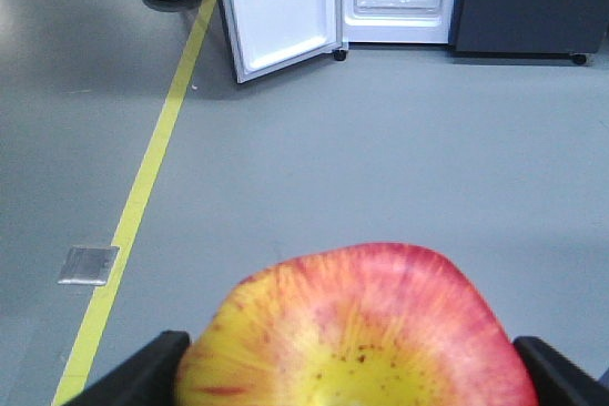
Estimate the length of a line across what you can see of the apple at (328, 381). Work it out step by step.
True span: about 6.7 cm
Endpoints: (176, 381), (530, 381)
Apparent span = 530 - 176 = 354 px
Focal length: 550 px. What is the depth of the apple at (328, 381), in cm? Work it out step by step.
Depth = focal length * true span / apparent span = 550 * 6.7 / 354 = 10.4 cm
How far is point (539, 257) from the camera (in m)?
1.36
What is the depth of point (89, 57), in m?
1.90
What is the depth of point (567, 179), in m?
1.53
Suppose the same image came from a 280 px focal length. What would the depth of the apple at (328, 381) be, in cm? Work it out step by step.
Depth = focal length * true span / apparent span = 280 * 6.7 / 354 = 5.3 cm
